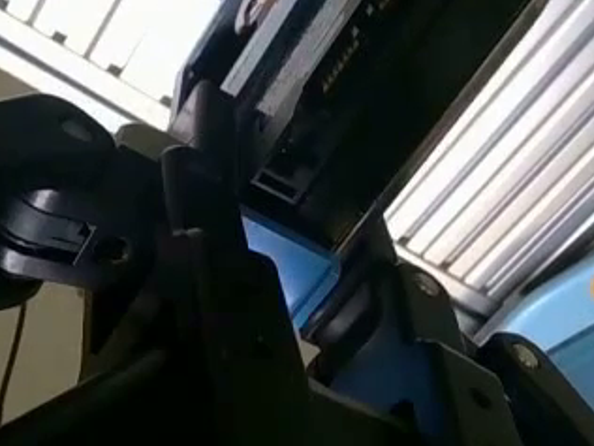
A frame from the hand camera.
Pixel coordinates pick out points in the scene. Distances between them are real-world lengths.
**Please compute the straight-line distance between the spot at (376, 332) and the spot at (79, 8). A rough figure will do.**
About 15 inches apart.

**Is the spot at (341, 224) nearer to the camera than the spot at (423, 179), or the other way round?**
The closer one is the spot at (341, 224).

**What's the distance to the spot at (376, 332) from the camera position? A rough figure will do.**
The camera is 5 inches from the spot at (376, 332).

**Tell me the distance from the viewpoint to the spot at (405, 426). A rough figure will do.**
It's roughly 4 inches from the lens.

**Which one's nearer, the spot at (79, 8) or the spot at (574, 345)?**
The spot at (79, 8) is nearer the lens.

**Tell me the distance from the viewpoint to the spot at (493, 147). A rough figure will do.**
Estimated at 20 inches.

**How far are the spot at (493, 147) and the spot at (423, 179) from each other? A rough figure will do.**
approx 2 inches

